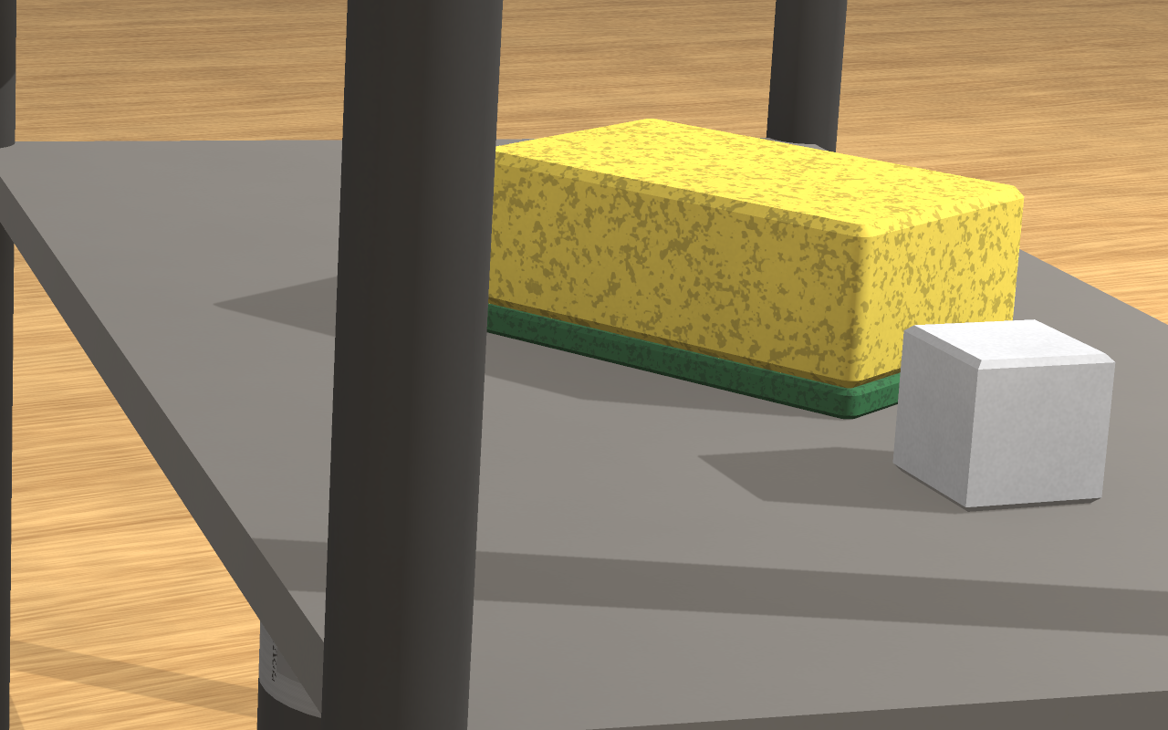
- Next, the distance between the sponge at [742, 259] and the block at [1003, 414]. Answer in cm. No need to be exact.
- Around 8 cm, point to point.
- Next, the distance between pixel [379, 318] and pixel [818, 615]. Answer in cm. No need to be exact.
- Around 12 cm, point to point.
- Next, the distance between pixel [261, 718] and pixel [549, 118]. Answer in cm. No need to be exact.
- Around 127 cm, point to point.
